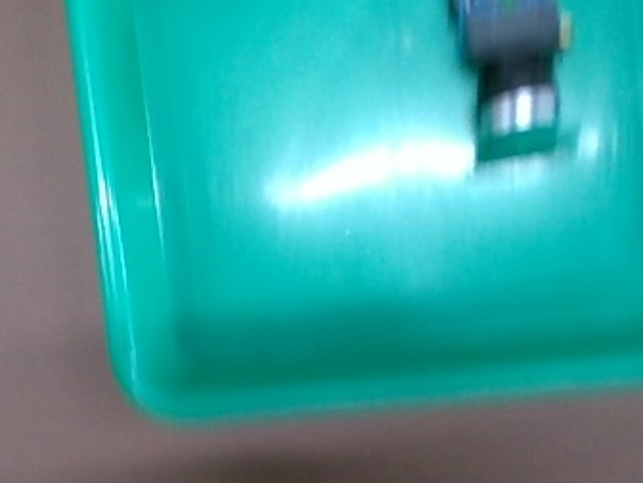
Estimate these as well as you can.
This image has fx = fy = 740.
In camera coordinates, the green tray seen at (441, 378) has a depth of 284 mm.
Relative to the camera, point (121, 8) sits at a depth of 310 mm.
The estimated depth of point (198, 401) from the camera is 290 mm.
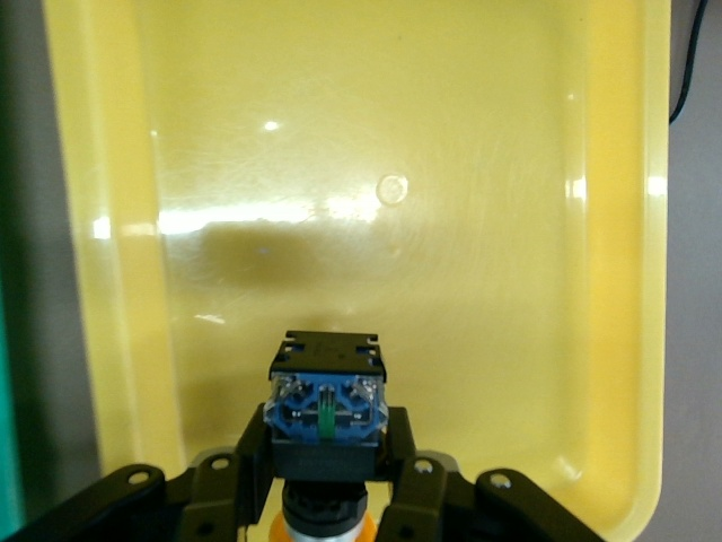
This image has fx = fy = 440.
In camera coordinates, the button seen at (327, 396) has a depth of 132 mm.
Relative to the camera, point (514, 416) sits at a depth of 240 mm.
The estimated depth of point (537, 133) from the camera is 229 mm.
